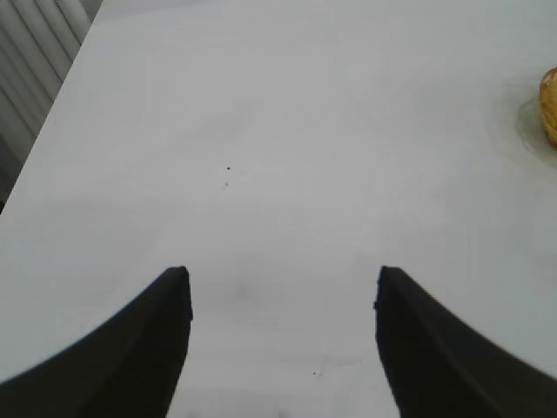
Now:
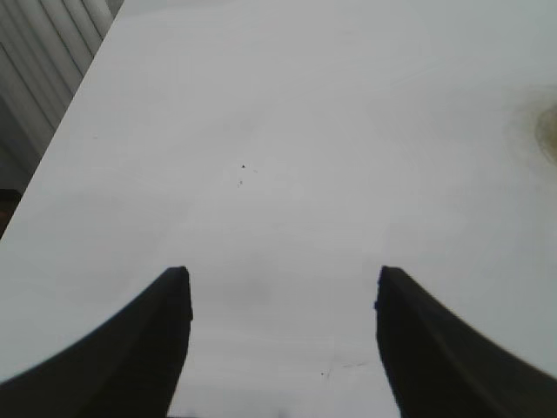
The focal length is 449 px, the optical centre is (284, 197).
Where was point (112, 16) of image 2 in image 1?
[90, 19]
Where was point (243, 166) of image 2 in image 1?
[231, 168]
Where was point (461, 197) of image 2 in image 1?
[448, 191]
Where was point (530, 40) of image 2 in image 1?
[508, 34]
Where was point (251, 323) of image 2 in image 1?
[247, 325]
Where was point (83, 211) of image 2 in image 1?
[70, 219]
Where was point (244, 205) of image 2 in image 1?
[233, 208]
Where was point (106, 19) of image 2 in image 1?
[83, 23]
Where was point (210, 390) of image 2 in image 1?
[208, 394]
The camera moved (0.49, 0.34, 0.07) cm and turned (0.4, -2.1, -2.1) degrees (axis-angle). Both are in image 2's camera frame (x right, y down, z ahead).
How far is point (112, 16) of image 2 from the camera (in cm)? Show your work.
Match in image 1: (90, 19)
Lens distortion: small
Without the rotation = (90, 19) rotated by (-0.4, 2.1, 2.1) degrees = (116, 19)
Disparity in x = 116 − 112 = 4 px, too small to triangulate
Depth by eye ≈ 68.5 cm
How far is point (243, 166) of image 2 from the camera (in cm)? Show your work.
Match in image 1: (231, 168)
Lens distortion: small
Without the rotation = (231, 168) rotated by (-0.4, 2.1, 2.1) degrees = (249, 170)
Disparity in x = 249 − 243 = 6 px, too small to triangulate
Depth by eye ≈ 42.8 cm
